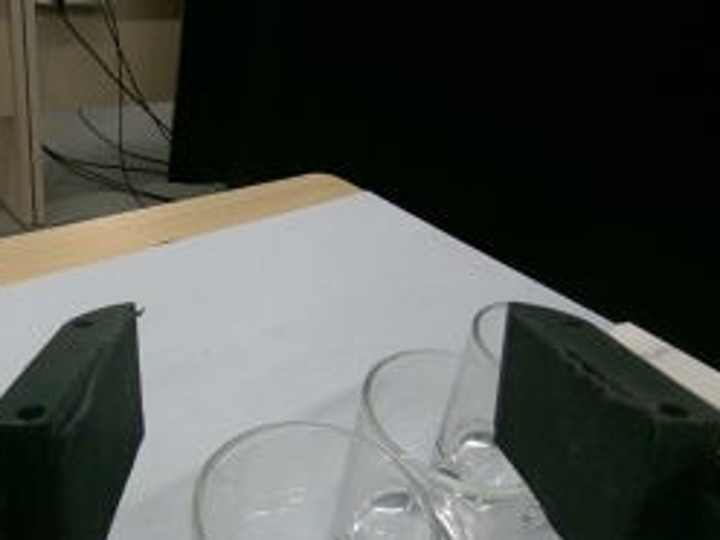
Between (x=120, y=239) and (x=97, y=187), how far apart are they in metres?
1.63

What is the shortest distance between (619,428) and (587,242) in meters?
1.16

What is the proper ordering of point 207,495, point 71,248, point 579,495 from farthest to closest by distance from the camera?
point 71,248
point 207,495
point 579,495

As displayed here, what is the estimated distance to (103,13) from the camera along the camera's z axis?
1530 millimetres

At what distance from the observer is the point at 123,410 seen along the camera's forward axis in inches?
3.55

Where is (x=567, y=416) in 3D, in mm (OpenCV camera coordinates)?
(28, 20, 90)

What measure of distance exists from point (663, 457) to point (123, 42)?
1.79 meters

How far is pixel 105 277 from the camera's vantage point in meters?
0.40

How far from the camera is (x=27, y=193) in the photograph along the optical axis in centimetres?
163.4

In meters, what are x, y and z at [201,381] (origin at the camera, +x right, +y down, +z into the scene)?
(-0.088, 0.062, 0.340)

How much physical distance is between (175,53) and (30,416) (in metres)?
1.86

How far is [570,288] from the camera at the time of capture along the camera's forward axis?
121.2 centimetres

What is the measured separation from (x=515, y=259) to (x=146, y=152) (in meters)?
1.50

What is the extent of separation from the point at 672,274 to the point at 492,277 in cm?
69.0

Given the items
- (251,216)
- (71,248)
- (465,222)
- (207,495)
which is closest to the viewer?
(207,495)

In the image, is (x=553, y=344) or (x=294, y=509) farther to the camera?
(x=294, y=509)

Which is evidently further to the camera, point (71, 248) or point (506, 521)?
point (71, 248)

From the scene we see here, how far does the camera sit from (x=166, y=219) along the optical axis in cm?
53.3

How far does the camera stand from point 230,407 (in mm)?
327

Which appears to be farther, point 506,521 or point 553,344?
point 506,521

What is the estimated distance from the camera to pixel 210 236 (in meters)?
0.48

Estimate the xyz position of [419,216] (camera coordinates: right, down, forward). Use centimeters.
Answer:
(12.4, -11.6, 141.3)

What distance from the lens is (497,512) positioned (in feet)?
0.70
